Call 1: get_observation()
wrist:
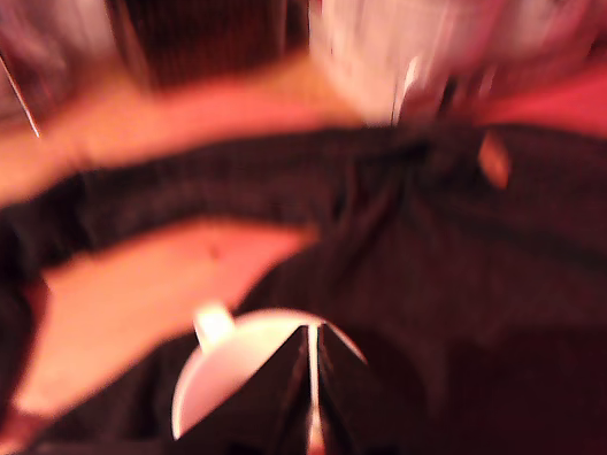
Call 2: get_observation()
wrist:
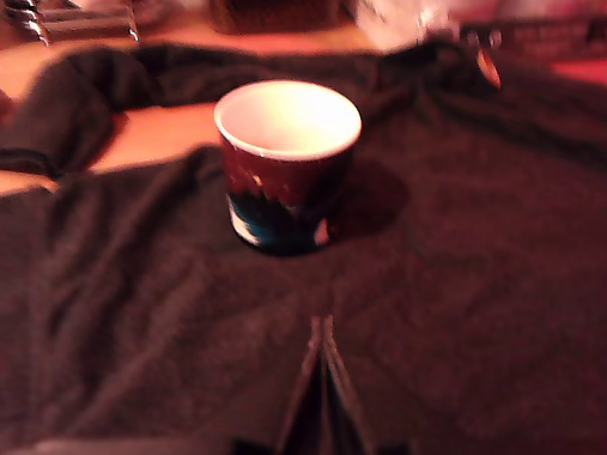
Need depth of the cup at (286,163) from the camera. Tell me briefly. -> It's 274 mm away.
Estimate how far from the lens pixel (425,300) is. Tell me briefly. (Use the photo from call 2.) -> Its depth is about 306 mm.
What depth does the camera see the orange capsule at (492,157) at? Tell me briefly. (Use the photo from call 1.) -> Its depth is about 353 mm.
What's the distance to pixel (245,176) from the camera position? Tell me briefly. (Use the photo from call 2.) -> 291 mm, roughly.
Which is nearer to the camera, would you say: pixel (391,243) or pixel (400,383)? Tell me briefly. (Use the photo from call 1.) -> I'd say pixel (400,383).
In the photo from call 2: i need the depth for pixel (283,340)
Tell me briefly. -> It's 275 mm away.
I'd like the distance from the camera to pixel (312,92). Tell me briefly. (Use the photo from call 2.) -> Around 331 mm.
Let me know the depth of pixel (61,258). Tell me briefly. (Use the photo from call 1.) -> It's about 331 mm away.
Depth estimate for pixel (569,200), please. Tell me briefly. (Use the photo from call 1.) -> Maybe 367 mm.
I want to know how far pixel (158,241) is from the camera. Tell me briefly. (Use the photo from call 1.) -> Pixel (158,241) sits about 354 mm away.
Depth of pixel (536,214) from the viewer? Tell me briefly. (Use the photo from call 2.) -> Looks like 374 mm.
